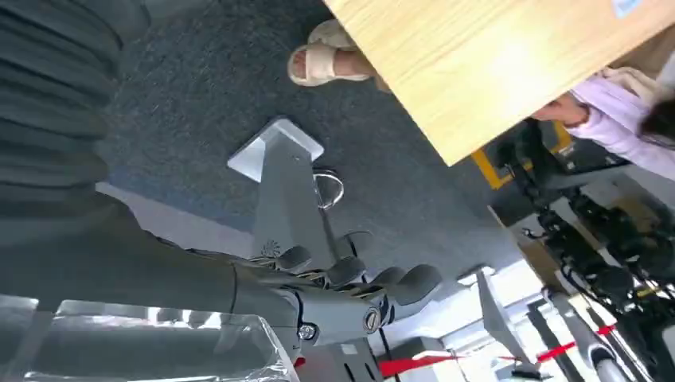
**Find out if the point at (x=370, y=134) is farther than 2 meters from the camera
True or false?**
false

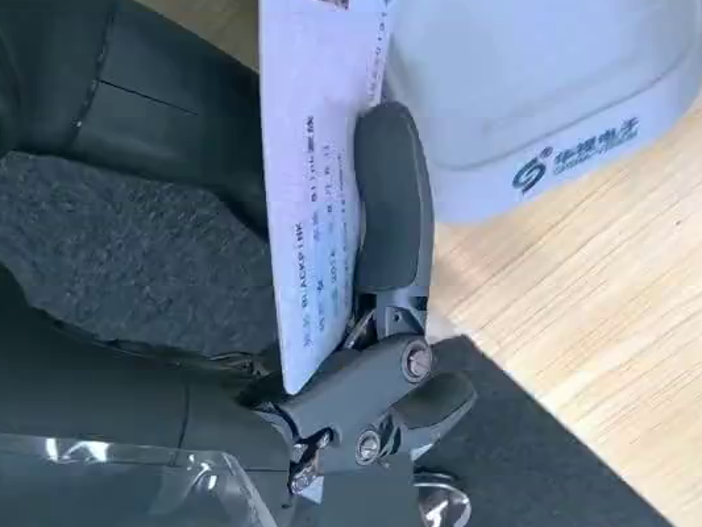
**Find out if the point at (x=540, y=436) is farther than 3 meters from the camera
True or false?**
false

